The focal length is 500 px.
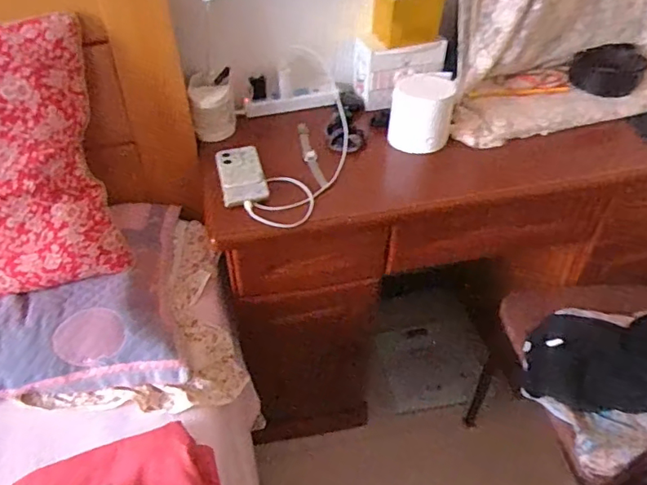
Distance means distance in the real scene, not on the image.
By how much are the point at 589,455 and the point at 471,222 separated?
1.568 ft

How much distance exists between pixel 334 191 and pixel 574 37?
56.7cm

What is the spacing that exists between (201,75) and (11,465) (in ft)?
2.524

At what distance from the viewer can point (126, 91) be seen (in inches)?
35.90

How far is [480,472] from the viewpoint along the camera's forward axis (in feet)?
4.073

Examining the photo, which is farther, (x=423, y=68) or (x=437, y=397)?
(x=437, y=397)

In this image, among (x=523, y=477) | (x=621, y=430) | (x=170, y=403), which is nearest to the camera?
(x=170, y=403)

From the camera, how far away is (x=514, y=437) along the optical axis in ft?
4.099

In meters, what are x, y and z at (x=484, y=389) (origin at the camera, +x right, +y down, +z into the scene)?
(0.394, 0.371, 1.318)

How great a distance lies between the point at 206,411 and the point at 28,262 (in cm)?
38.5

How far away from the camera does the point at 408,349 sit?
1.521m

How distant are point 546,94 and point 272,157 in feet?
1.856

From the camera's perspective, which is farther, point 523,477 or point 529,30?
point 523,477

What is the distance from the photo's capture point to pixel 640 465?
2.335 ft

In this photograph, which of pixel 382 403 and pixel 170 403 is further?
pixel 382 403

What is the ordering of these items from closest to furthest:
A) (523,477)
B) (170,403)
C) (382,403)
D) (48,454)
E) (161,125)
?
(48,454), (170,403), (161,125), (523,477), (382,403)

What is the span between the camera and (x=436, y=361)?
1507 mm

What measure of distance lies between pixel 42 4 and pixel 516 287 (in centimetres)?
104.0

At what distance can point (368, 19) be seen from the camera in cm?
106.6

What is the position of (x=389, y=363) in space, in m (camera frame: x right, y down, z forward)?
(0.185, 0.355, 1.503)

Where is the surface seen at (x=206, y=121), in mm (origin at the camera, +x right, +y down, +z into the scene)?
(-239, -242, 994)

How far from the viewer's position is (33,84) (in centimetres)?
75.6

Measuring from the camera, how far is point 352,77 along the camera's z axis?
3.662ft
